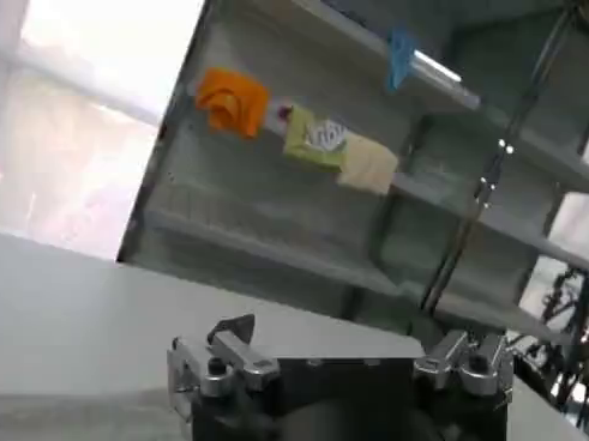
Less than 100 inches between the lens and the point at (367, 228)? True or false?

true

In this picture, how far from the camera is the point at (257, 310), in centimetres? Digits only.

61.8

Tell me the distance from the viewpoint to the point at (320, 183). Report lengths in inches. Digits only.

63.8

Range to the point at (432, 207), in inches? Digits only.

56.6

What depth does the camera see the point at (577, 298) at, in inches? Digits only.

79.4

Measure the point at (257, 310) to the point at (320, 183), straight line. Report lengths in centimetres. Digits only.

105.7

